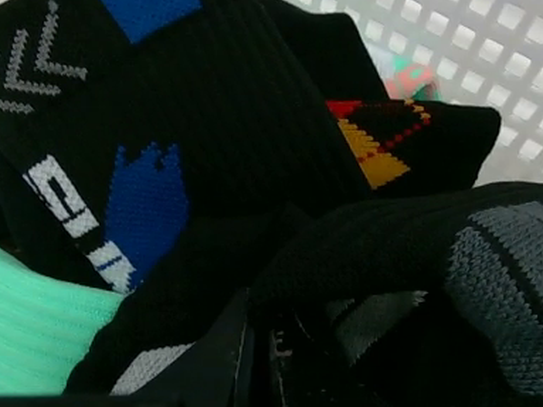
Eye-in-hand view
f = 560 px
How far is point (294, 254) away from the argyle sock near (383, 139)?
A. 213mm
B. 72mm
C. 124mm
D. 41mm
B

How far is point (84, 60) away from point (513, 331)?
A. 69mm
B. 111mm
B

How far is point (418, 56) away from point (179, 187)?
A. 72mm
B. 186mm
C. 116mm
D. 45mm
C

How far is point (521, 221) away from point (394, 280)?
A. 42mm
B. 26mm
B

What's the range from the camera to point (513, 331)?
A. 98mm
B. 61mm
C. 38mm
A

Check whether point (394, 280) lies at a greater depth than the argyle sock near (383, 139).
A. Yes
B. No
B

